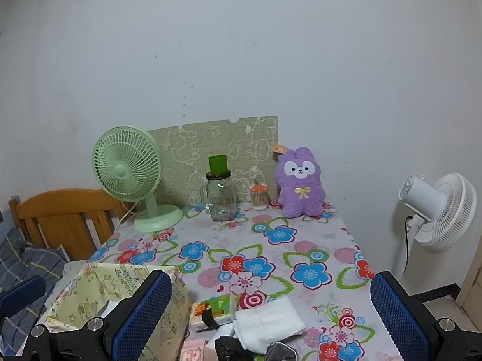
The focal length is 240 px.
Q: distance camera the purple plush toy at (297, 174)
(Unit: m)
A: 0.697 m.
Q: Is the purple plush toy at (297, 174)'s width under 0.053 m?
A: No.
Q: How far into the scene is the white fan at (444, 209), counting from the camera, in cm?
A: 63.3 cm.
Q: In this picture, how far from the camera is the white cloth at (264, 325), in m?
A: 0.293 m.
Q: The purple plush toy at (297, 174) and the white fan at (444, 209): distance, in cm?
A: 50.3 cm.
